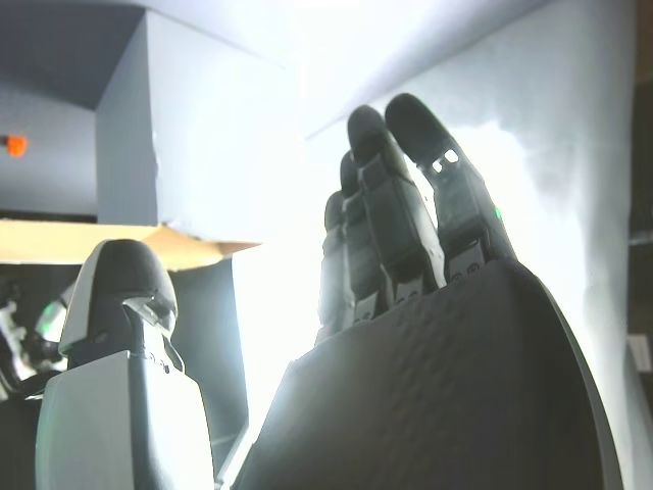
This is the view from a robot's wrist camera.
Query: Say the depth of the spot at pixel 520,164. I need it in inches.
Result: approximately 11.5in
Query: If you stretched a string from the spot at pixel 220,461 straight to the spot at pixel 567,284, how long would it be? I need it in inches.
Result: approximately 23.0in
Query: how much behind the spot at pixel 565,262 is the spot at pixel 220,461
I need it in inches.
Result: approximately 11.3in
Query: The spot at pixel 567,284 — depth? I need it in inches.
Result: approximately 10.8in
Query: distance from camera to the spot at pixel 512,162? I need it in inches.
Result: approximately 11.6in
